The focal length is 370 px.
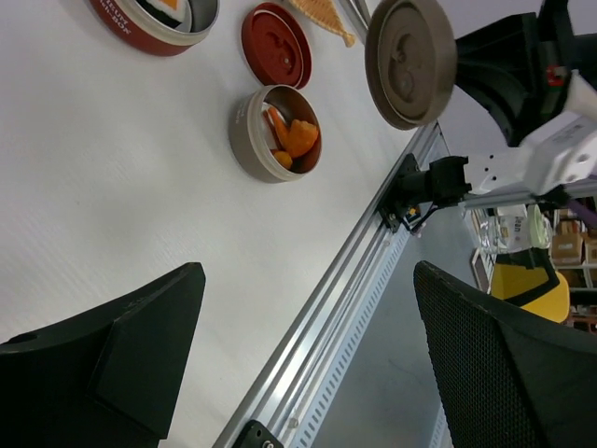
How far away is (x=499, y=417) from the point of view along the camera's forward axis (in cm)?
8.2

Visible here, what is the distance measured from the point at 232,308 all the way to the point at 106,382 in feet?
1.12

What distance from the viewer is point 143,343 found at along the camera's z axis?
97 mm

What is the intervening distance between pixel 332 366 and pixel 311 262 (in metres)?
0.16

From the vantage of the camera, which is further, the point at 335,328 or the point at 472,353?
the point at 335,328

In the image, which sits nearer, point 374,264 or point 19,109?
point 19,109

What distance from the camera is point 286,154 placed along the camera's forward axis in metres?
0.47

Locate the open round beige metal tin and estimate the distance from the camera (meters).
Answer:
(244, 140), 0.409 meters

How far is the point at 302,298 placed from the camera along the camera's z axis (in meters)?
0.50

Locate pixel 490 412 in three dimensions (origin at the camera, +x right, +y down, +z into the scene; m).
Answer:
(0.045, 0.045, 0.087)

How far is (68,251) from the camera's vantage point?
0.30 m

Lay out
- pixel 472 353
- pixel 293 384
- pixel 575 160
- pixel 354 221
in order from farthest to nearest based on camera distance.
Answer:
pixel 354 221 > pixel 293 384 > pixel 575 160 > pixel 472 353

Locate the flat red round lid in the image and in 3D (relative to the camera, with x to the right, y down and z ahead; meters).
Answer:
[277, 45], at (-0.036, -0.248, 0.502)

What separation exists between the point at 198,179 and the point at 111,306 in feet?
1.02

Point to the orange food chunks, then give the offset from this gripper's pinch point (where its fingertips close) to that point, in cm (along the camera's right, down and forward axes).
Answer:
(294, 139), offset (-1.2, -12.9, 32.1)

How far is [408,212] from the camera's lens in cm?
73.2

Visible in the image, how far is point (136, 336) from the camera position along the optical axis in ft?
0.31

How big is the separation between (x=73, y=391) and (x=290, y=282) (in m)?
0.42

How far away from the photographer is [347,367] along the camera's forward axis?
560 millimetres

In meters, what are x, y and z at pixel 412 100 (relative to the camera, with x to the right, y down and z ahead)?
(0.096, -0.109, 0.317)
